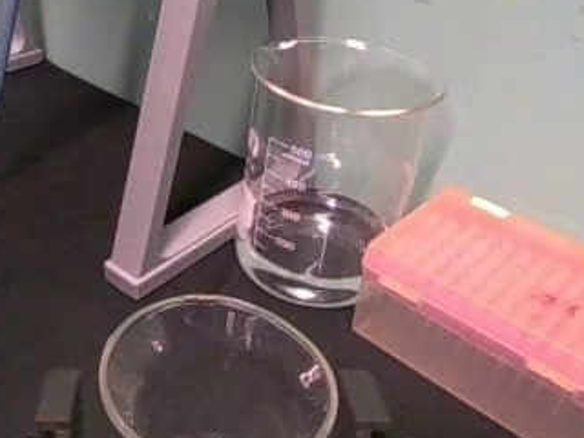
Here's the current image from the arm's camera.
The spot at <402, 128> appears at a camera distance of 33.2 centimeters.
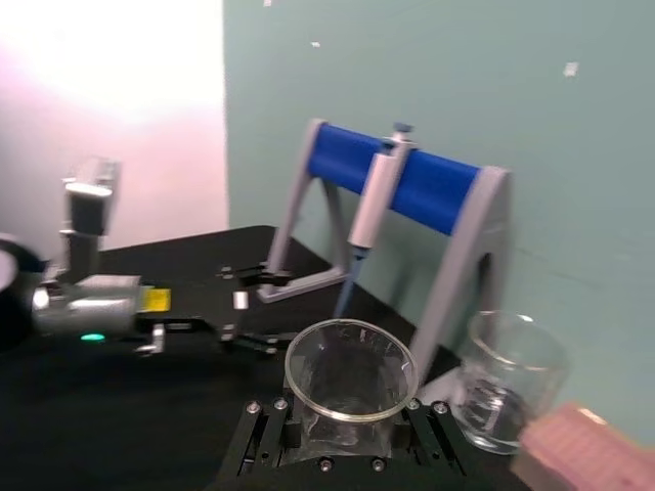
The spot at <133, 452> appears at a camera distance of 37.1 centimeters.
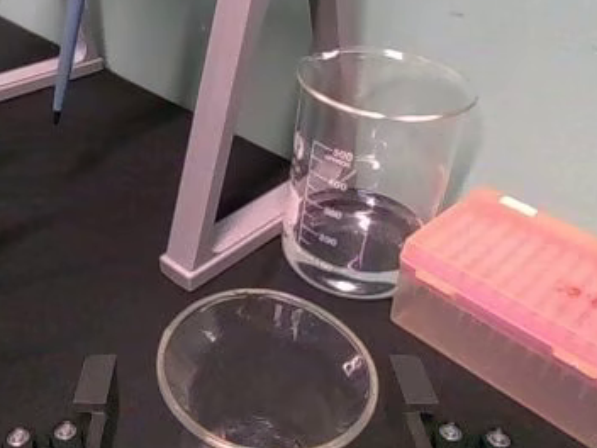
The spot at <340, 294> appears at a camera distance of 38.5 centimeters.
